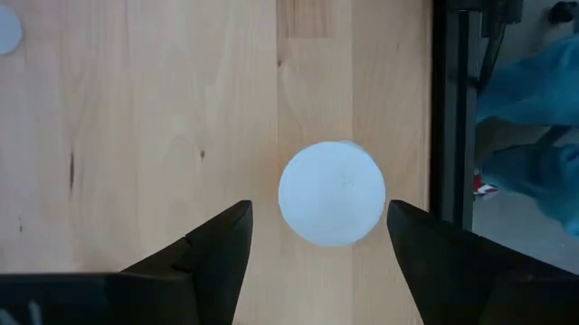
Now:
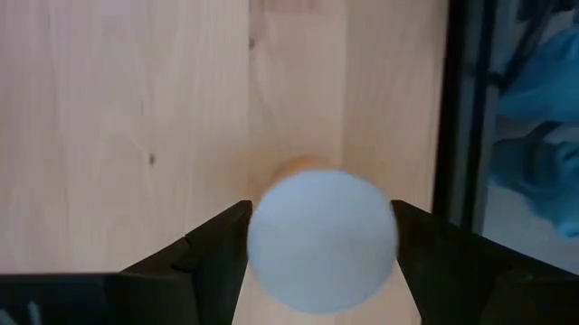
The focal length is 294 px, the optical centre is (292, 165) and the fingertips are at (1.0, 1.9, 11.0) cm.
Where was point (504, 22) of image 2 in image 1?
[475, 34]
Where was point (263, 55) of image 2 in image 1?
[288, 70]
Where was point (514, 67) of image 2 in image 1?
[485, 72]
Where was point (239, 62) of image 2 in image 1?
[269, 76]
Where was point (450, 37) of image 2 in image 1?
[434, 51]
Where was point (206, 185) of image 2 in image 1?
[244, 175]
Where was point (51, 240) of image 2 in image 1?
[123, 226]
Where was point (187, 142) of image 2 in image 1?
[230, 140]
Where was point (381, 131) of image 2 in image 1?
[383, 128]
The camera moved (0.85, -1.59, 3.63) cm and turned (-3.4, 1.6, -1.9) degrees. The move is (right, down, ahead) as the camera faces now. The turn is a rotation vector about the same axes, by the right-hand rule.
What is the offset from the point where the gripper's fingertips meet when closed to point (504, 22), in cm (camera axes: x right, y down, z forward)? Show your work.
Match in image 1: (475, 34)
Lens distortion: small
Without the rotation = (475, 34) rotated by (3.4, -1.6, 1.9) degrees = (473, 21)
Parallax in x = 473 - 504 = -31 px
Pixels from centre = 473 - 292 = 181 px
Depth = (focal length × move right - pixels from centre × move ahead) / parallax = (294 × 0.85 - 181 × 3.63) / (-31) = (249.9 - 657.03) / (-31) = -407.13 / (-31) = 13.1 cm
Right of the camera ≈ 9.6 cm
Down from the camera ≈ -6.5 cm
Offset = (right, down, depth) - fingertips = (9.6, -6.5, 13.1) - (1.0, 1.9, 11.0) = (8.6, -8.4, 2.1) cm
Between the fingers? no
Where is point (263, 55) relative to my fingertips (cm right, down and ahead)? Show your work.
Match in image 1: (288, 70)
Lens distortion: small
Without the rotation = (288, 70) rotated by (3.4, -1.6, 1.9) degrees = (283, 50)
Parallax in x = 283 - 263 = 20 px
Pixels from centre = 283 - 292 = -9 px
Depth = (focal length × move right - pixels from centre × move ahead) / parallax = (294 × 0.85 - (-9) × 3.63) / 20 = (249.9 - (-32.67)) / 20 = 282.57 / 20 = 14.1 cm
Right of the camera = (x - centre x) × depth / focal length = (263 - 292) × 14.1 / 294 = -1.4 cm
Down from the camera = (y - centre y) × depth / focal length = (55 - 165) × 14.1 / 294 = -5.3 cm
Offset = (right, down, depth) - fingertips = (-1.4, -5.3, 14.1) - (1.0, 1.9, 11.0) = (-2.4, -7.2, 3.1) cm
Between the fingers? no
